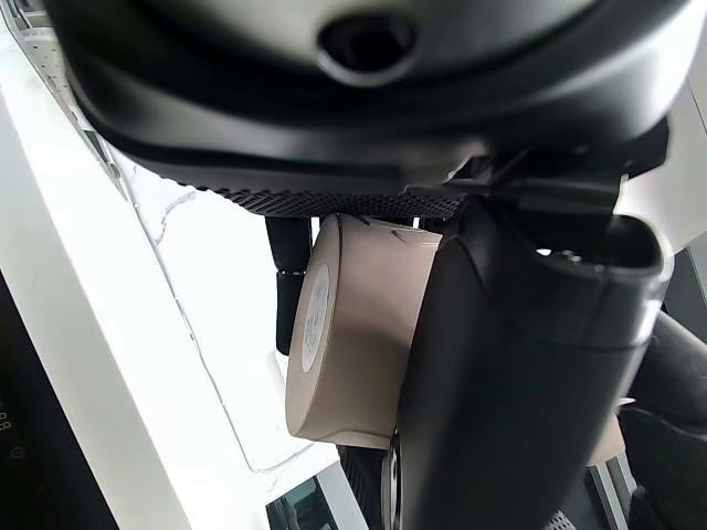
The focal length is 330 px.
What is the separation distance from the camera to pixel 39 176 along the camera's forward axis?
9.33 inches

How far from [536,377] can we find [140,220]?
2.814 feet

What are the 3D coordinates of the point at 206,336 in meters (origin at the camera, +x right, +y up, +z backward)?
(-0.363, -0.126, -0.751)

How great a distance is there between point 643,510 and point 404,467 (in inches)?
3.28

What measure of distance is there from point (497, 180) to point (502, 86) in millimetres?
18

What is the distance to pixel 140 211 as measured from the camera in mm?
725

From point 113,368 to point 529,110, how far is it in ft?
0.968

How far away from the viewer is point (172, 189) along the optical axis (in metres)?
0.760

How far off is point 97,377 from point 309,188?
26.2 cm

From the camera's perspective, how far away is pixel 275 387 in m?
0.795

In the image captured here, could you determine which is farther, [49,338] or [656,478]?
[49,338]

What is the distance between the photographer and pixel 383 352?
80 millimetres

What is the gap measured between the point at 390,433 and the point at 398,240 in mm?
50

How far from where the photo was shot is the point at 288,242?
0.434 feet

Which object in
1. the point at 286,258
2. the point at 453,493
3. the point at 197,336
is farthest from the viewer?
the point at 197,336

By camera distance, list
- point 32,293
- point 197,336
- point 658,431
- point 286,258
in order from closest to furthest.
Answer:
point 658,431, point 286,258, point 32,293, point 197,336

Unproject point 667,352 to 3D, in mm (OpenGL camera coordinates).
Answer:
(78, -19, -87)

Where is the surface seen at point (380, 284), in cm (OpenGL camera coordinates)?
(0.3, -0.1, -8.2)

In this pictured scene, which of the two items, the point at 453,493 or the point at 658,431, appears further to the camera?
the point at 658,431

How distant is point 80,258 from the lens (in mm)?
243

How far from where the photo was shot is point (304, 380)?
3.72 inches

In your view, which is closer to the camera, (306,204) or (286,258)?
(306,204)

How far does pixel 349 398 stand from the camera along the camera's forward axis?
0.266 ft
